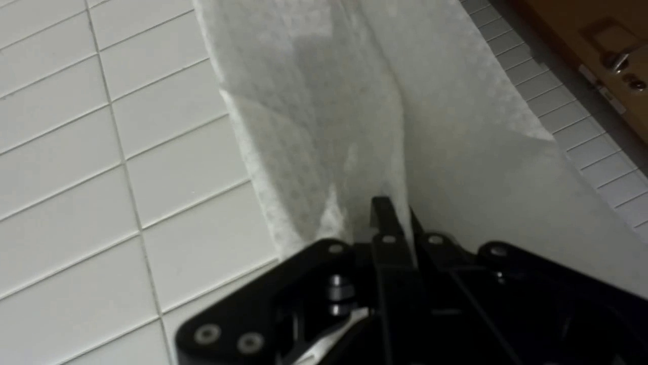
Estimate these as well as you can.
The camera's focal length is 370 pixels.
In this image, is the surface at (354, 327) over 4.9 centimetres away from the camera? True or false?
True
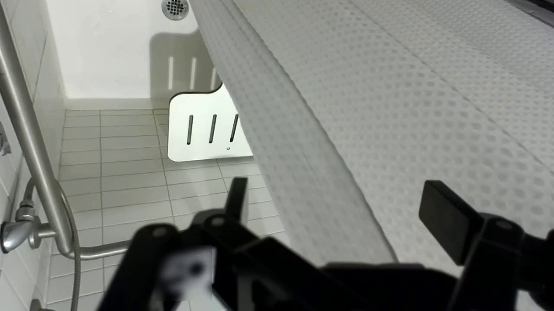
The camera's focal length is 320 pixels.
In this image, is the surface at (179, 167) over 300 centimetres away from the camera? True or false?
False
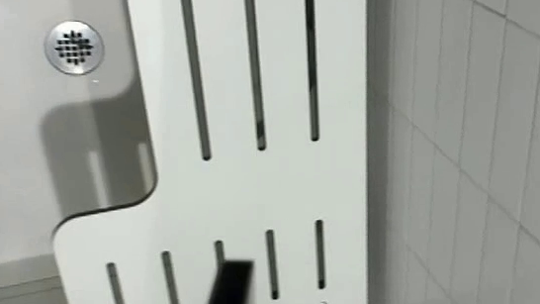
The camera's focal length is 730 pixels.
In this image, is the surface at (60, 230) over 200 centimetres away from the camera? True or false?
False
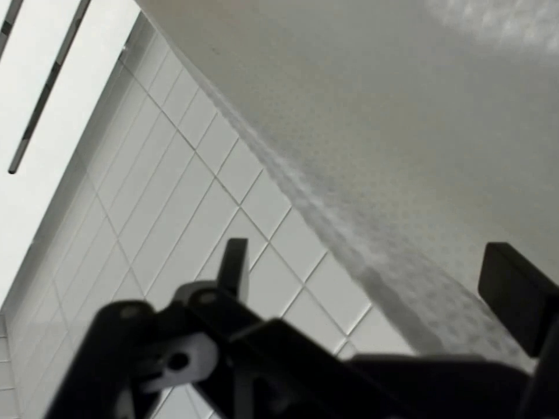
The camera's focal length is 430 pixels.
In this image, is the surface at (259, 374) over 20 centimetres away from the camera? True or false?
False
